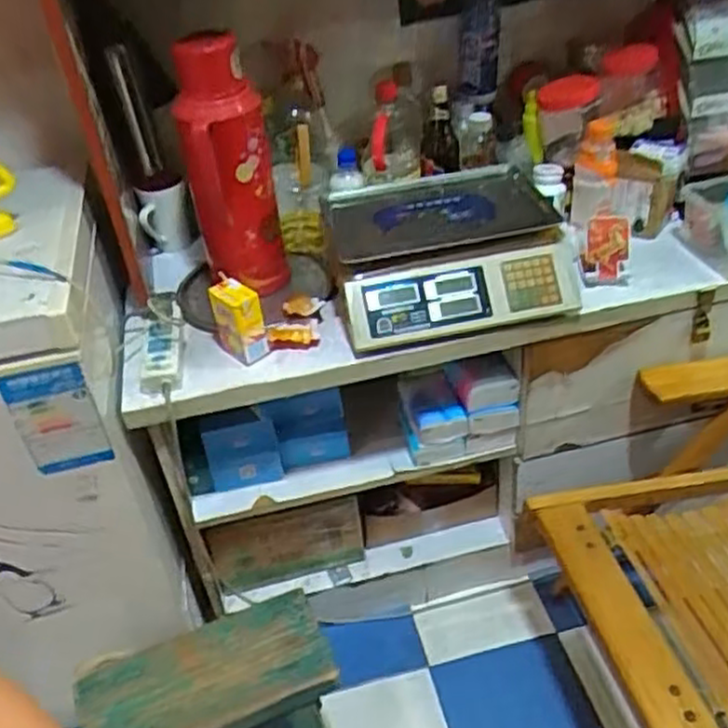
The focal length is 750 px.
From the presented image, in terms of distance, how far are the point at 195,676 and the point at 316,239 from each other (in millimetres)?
675

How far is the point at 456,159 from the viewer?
1259 millimetres

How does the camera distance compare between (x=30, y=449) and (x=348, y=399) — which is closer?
(x=30, y=449)

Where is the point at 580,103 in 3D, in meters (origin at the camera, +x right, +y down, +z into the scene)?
(0.365, -0.439, 1.257)

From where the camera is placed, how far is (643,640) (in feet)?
3.201

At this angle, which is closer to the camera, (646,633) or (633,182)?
(646,633)

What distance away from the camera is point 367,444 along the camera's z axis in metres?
1.259

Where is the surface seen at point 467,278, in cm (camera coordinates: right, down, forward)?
(14.3, -11.8, 103.0)

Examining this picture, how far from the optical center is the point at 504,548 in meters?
1.364

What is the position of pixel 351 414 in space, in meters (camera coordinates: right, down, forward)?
(-0.020, 0.083, 1.215)

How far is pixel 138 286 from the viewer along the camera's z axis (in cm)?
112.8

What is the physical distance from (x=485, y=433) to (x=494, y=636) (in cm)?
45.0

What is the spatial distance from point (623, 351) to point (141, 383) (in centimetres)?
70.9

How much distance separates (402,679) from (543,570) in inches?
13.08

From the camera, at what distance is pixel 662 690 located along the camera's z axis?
922 mm

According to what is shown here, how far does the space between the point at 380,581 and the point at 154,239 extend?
28.72 inches

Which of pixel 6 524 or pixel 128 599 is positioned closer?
pixel 6 524

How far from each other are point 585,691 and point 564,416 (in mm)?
473

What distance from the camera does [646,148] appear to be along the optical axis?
3.913 feet

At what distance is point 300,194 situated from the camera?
1208mm

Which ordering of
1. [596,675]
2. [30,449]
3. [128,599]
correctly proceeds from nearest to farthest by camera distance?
1. [30,449]
2. [128,599]
3. [596,675]

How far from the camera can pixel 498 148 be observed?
1.194 meters

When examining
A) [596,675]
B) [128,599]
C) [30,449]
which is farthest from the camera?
[596,675]
